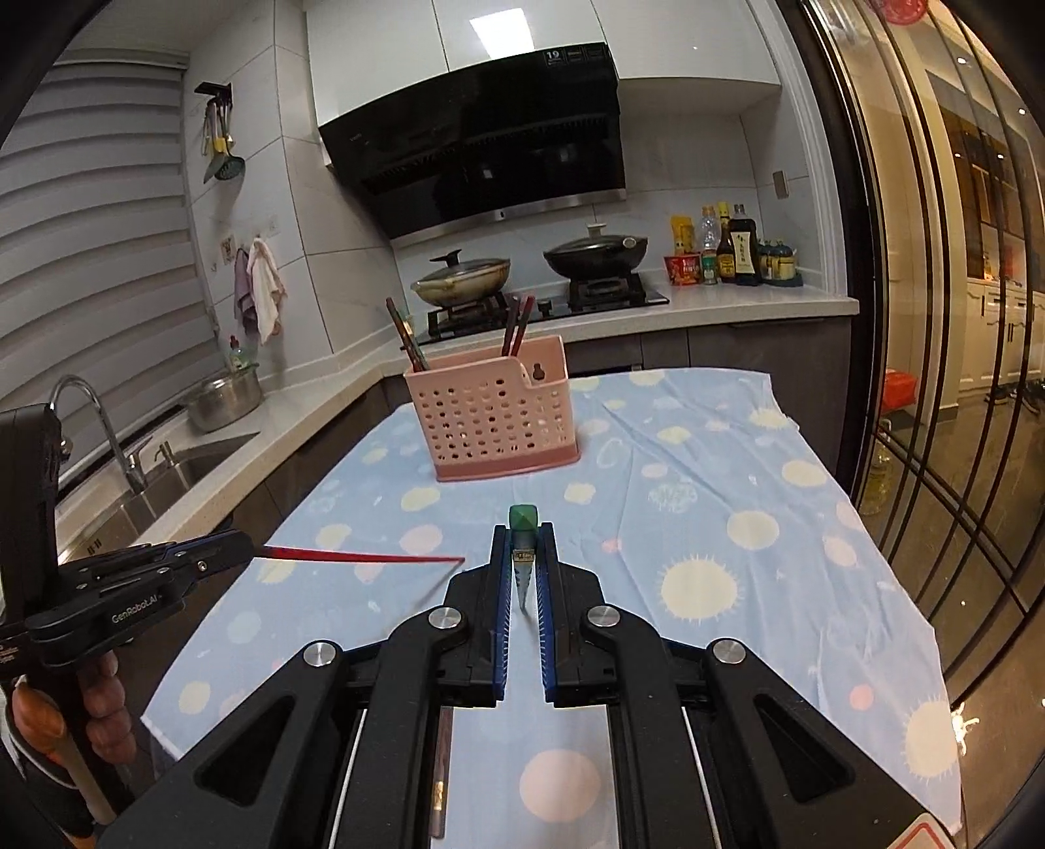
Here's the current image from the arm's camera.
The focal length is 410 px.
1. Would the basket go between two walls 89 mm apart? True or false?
False
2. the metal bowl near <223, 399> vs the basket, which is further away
The metal bowl
